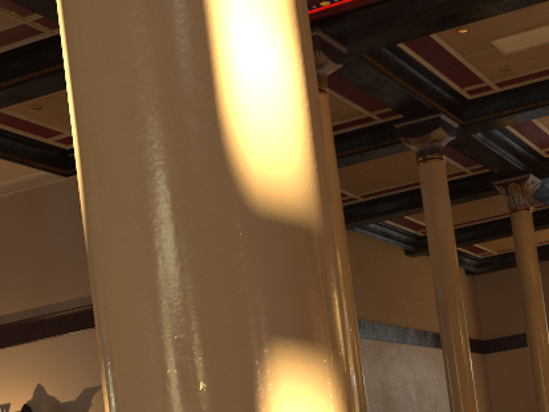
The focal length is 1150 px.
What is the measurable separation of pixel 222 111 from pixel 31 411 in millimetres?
15405

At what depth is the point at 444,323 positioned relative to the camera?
14.4 meters

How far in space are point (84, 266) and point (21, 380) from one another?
1871 mm

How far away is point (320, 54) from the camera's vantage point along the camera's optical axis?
1188 centimetres

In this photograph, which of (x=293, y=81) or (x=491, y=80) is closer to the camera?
(x=293, y=81)

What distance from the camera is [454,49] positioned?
44.9ft

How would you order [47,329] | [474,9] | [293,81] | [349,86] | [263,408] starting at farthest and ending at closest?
[47,329] → [349,86] → [474,9] → [293,81] → [263,408]

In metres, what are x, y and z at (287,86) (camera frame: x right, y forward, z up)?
(0.02, 1.63, 0.16)

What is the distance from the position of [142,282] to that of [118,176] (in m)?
0.15

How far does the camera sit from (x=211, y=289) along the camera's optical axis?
4.95 feet

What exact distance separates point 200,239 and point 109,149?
0.18 meters

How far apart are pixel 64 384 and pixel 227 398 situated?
50.0 ft

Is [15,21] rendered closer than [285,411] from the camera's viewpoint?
No

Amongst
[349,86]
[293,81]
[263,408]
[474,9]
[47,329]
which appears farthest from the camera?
[47,329]

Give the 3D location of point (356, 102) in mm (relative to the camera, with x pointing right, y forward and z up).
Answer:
(1026, 15138, 1290)

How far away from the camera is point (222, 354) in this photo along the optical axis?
149 centimetres

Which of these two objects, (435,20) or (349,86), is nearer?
(435,20)

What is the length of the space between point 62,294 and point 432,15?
23.4ft

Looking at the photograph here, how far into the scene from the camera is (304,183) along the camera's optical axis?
1.60 m

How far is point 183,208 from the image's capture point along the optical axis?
5.03 feet

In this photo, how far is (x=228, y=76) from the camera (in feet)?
5.20

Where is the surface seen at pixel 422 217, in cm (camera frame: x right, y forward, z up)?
(279, 2210, -21)

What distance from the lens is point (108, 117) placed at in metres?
1.61
